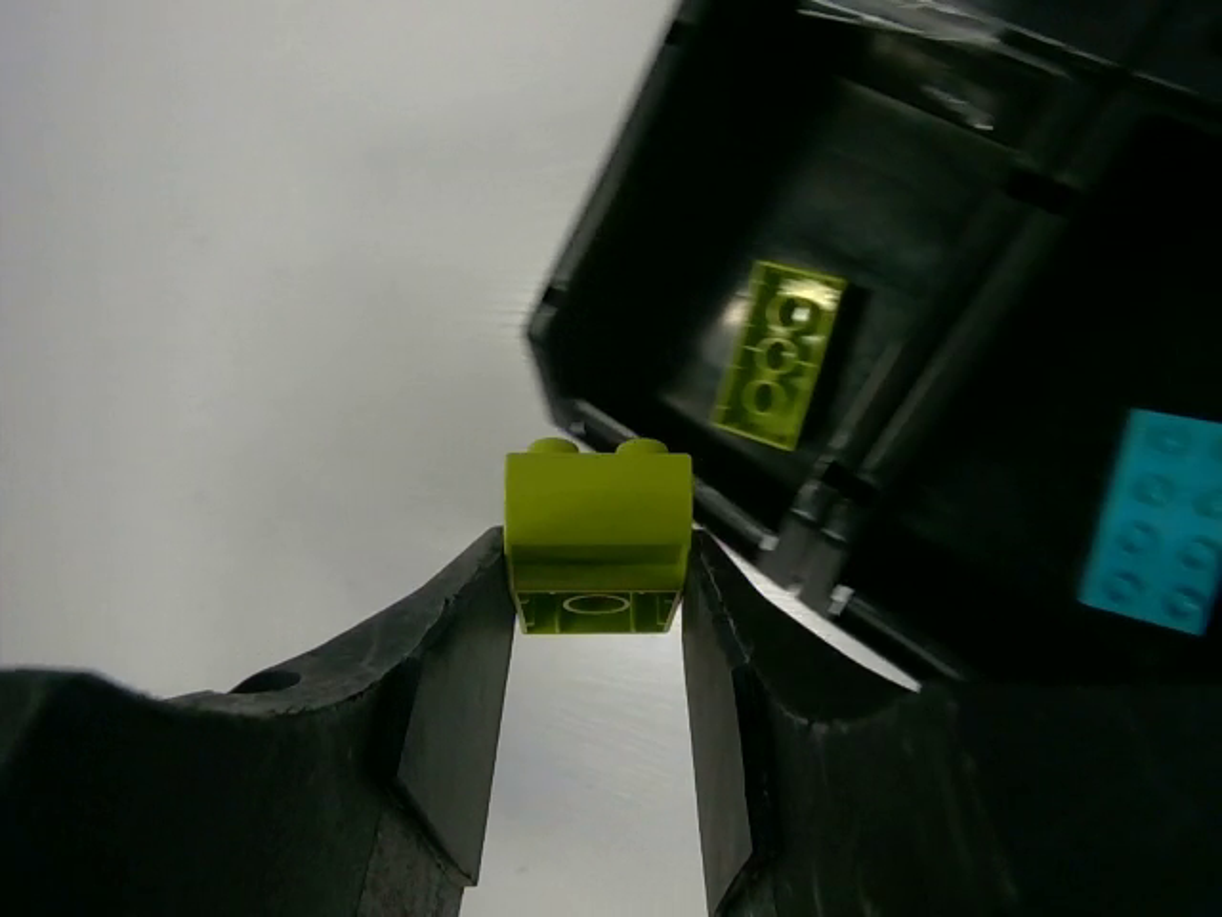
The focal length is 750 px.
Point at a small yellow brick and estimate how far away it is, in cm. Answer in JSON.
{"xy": [598, 535], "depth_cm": 13.0}
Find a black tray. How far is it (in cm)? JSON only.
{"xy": [573, 337], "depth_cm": 26.9}
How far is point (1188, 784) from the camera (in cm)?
3.1
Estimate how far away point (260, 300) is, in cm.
43.8
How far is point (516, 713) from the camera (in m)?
0.372
